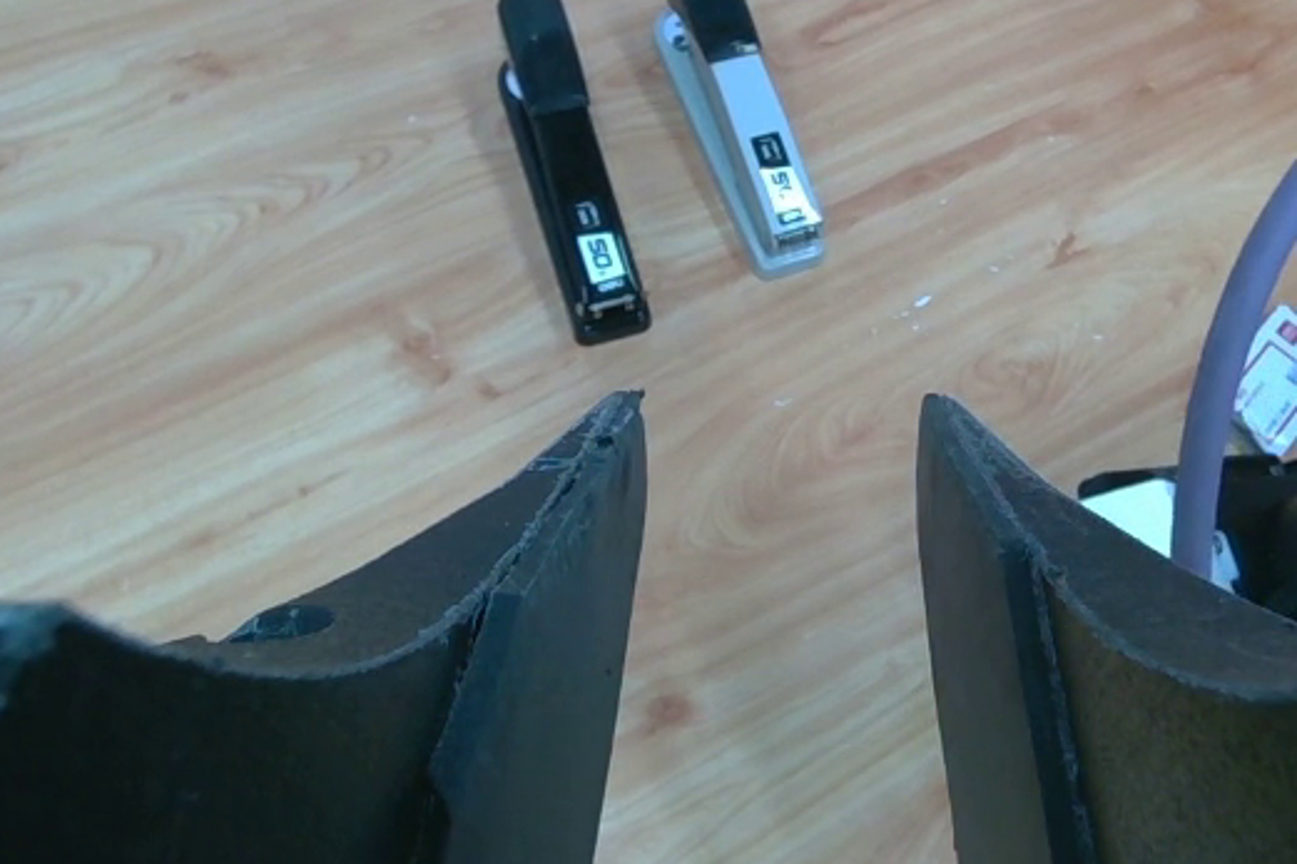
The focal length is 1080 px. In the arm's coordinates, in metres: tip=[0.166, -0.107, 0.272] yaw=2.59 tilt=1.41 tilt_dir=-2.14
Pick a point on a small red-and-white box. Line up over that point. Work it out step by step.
Small red-and-white box: at (1290, 377)
Spot straight below the gripper: (710, 706)
Error right in the image ≈ 0.243 m
Error up in the image ≈ 0.135 m
Image right, in the arm's axes = (cos(yaw), sin(yaw)) = (cos(2.59), sin(2.59)) = (-0.852, 0.524)
Image up, in the arm's axes = (-sin(yaw), cos(yaw)) = (-0.524, -0.852)
Move = error right · image right + error up · image up = 0.243 · (-0.852, 0.524) + 0.135 · (-0.524, -0.852) = (-0.278, 0.012) m
Target = tip + move = (0.166, -0.107) + (-0.278, 0.012) = (-0.112, -0.095) m
Distance to move = √((-0.278)² + 0.012²) = 0.278 m
Lined up to begin with (within 0.02 m)? 0.278 ≥ 0.02, so no
